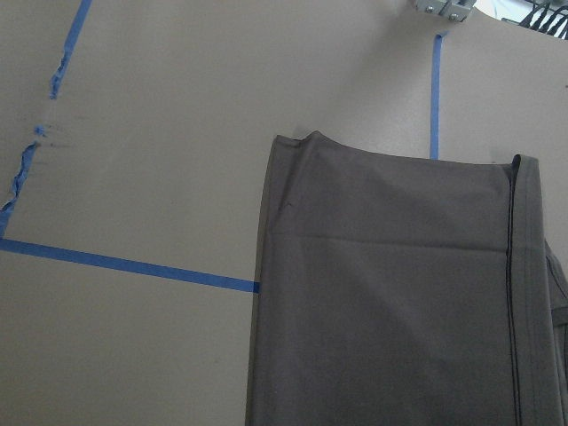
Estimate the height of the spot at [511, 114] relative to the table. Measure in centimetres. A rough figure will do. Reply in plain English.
It's 0 centimetres up.
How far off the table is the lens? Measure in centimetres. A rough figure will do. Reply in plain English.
The camera is at 38 centimetres.
